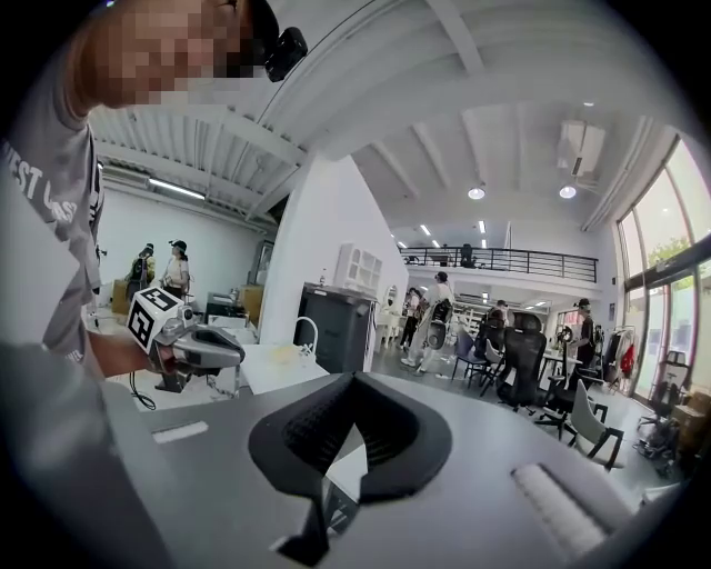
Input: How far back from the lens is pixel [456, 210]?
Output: 586.3 centimeters
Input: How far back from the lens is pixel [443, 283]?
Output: 272.3 centimeters
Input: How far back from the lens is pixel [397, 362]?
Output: 290.6 centimeters
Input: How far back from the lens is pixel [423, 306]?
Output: 280.6 centimeters
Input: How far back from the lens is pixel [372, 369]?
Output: 242.6 centimeters
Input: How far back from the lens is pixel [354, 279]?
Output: 298.3 centimeters
